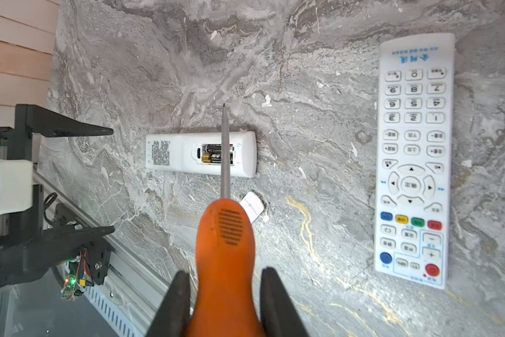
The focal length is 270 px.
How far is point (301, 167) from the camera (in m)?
0.288
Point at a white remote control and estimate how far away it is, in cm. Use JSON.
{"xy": [415, 58], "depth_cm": 21.5}
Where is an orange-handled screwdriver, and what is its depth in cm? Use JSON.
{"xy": [224, 333], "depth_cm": 6.2}
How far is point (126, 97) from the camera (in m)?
0.472
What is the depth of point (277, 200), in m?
0.302
